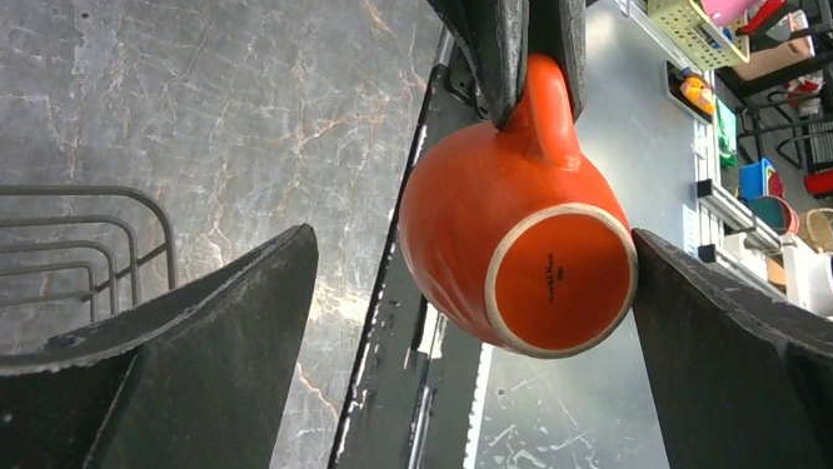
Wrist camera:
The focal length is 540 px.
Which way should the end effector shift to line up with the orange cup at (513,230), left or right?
Right
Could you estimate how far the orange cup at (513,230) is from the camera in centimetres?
12.3 centimetres
